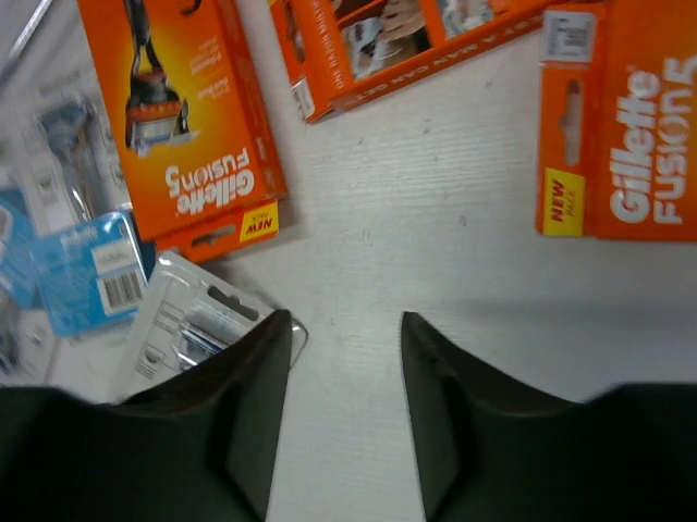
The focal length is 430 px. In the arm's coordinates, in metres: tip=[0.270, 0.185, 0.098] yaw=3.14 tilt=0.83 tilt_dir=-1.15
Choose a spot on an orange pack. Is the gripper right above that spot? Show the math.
Orange pack: pixel (172, 60)
Spot straight below the gripper: (409, 275)
Gap right in the picture: about -0.136 m
Gap up in the picture: about 0.121 m
Picture right, in the arm's axes = (cos(yaw), sin(yaw)) = (cos(3.14), sin(3.14)) = (-1.000, 0.002)
Picture up, in the arm's axes = (-sin(yaw), cos(yaw)) = (-0.002, -1.000)
Move = gap right * picture right + gap up * picture up = -0.136 * (-1.000, 0.002) + 0.121 * (-0.002, -1.000) = (0.136, -0.121) m
Target = tip + move = (0.270, 0.185) + (0.136, -0.121) = (0.406, 0.064) m
Distance to move = sqrt(0.136^2 + (-0.121)^2) = 0.182 m
Lined up (within 0.02 m)? 0.182 >= 0.02, so no
